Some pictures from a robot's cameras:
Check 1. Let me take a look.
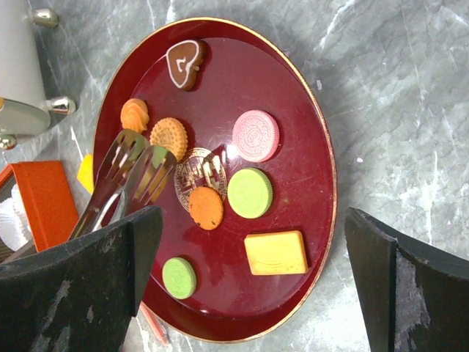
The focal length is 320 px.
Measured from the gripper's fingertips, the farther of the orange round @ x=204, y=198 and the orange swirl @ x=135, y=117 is the orange swirl.
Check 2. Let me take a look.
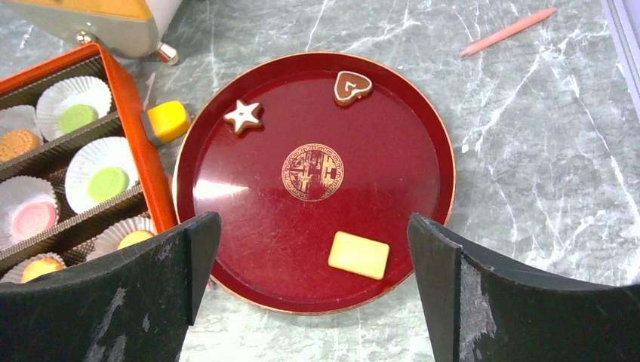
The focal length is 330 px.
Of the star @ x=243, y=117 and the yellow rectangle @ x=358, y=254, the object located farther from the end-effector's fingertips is the star.
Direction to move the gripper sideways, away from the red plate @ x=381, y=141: left.
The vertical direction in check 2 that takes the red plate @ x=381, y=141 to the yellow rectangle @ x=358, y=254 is down.
